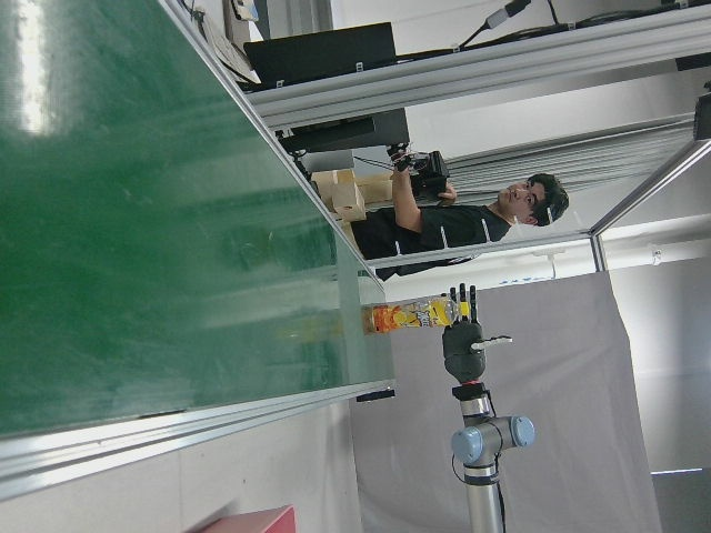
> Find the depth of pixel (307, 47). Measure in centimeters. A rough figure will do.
108 centimeters from the camera.
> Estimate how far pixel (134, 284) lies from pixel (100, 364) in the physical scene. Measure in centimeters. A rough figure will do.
Straight line: 4 centimeters.
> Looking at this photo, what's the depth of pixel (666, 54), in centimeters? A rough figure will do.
It's roughly 67 centimeters from the lens.
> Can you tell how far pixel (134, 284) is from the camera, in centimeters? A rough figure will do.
Roughly 24 centimeters from the viewpoint.
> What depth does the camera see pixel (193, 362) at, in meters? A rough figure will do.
It's roughly 0.29 meters from the lens.
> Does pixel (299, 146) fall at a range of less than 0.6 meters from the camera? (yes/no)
No.
